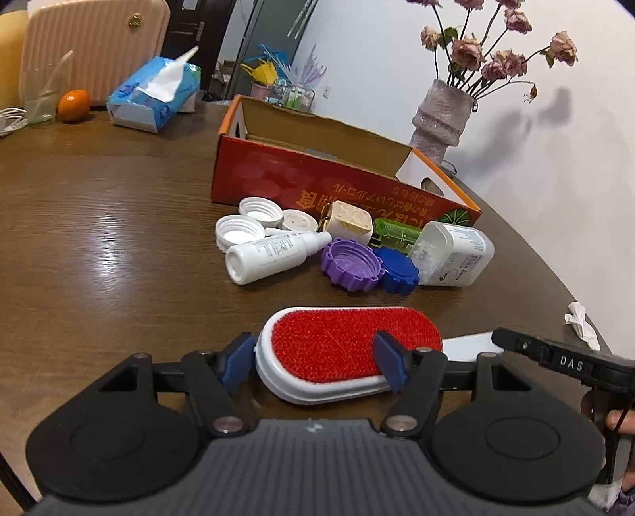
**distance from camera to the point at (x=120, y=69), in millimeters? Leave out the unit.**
358

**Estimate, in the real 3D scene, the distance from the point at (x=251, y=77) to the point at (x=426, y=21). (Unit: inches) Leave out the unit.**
80

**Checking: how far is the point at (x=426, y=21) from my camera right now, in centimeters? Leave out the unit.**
93

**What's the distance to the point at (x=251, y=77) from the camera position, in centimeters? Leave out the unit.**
244

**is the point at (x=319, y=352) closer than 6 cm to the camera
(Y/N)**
N.

